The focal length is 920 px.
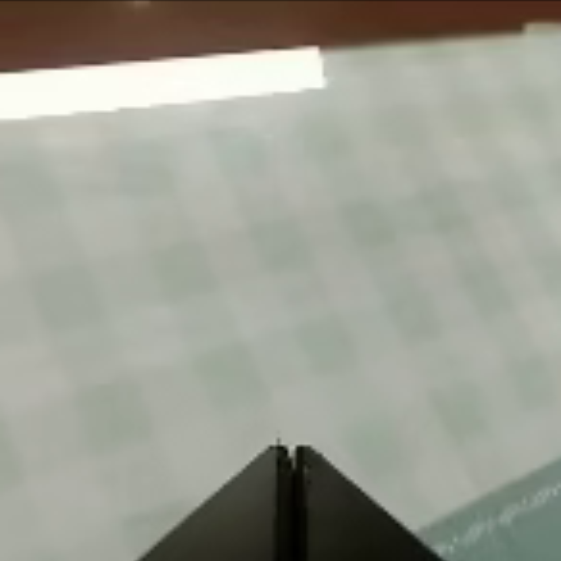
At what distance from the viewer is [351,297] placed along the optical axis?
612mm

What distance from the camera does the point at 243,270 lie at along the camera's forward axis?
0.585 m

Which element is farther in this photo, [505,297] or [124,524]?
[505,297]

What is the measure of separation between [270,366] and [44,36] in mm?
254

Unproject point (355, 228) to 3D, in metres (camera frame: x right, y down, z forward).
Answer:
(0.052, -0.036, 0.639)

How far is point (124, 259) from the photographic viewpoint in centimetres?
55.6

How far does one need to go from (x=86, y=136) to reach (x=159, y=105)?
0.192 ft

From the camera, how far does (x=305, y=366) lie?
0.574 meters

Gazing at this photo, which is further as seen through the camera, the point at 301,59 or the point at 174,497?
the point at 301,59

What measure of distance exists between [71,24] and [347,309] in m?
0.257

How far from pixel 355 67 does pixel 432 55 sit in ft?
0.264

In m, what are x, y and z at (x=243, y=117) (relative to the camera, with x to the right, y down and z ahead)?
(-0.025, -0.111, 0.640)

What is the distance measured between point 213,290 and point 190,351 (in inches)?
1.83

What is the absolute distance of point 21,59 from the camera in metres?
0.584

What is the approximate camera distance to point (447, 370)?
0.620m

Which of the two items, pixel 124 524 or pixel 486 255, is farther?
pixel 486 255

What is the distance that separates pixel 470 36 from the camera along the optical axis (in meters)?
0.782

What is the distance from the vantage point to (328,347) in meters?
0.587

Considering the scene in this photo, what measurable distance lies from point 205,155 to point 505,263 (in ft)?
0.786

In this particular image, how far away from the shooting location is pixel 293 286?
597mm

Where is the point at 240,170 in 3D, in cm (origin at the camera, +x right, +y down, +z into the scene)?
(-2.7, -7.2, 61.9)
